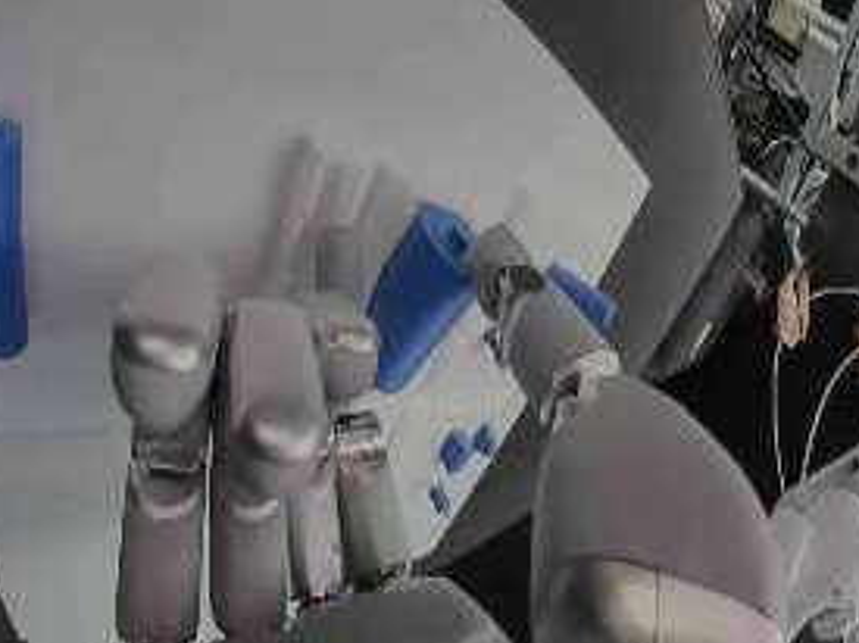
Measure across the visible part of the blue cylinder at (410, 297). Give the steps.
Physical size ~ 3.2 cm
Opposite edges: (380, 279), (455, 323)
Apparent size = sqrt((455 - 380)**2 + (323 - 279)**2) = 87 px
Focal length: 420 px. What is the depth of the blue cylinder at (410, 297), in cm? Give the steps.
Depth = focal length * physical size / apparent size = 420 * 3.2 / 87 = 15.4 cm
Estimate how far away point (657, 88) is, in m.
0.23
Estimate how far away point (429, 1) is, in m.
0.12
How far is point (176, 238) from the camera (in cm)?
11.3
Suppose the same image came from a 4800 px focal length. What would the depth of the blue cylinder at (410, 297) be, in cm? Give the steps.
Depth = focal length * physical size / apparent size = 4800 * 3.2 / 87 = 176.6 cm
